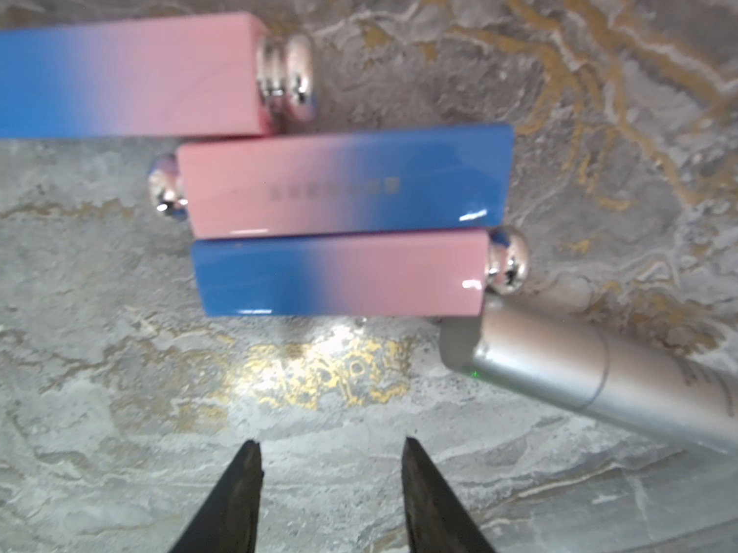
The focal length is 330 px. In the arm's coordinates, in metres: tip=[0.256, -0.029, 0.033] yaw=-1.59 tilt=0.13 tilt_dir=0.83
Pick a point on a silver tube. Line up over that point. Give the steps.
Silver tube: at (539, 354)
Spot straight below the gripper: (342, 398)
Offset right in the image: about 0.050 m
Offset up in the image: about 0.034 m
Image right, in the arm's axes = (cos(yaw), sin(yaw)) = (cos(-1.59), sin(-1.59)) = (-0.019, -1.000)
Image up, in the arm's axes = (-sin(yaw), cos(yaw)) = (1.000, -0.019)
Move = offset right * image right + offset up * image up = 0.050 * (-0.019, -1.000) + 0.034 * (1.000, -0.019) = (0.033, -0.051) m
Target = tip + move = (0.256, -0.029) + (0.033, -0.051) = (0.289, -0.080) m
Distance to move = sqrt(0.033^2 + (-0.051)^2) = 0.061 m
Lined up before the move (within 0.02 m)? 0.061 >= 0.02, so no
